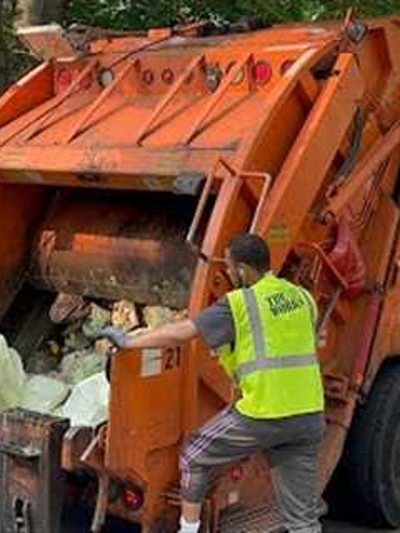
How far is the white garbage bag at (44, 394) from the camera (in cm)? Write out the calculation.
Edges: (24, 384), (68, 396)
Actual size ≈ 22.6 cm
Size in pixels = sqrt((68 - 24)^2 + (396 - 384)^2) = 46 px
Focal length ≈ 1100 px
Distance = focal length * actual size / size in pixels = 1100 * 22.6 / 46 = 540.4 cm
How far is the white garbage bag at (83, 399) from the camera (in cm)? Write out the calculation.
Edges: (95, 373), (94, 427)
Actual size ≈ 23.7 cm
Size in pixels = sqrt((95 - 94)^2 + (427 - 373)^2) = 54 px
Distance = focal length * actual size / size in pixels = 1100 * 23.7 / 54 = 482.8 cm
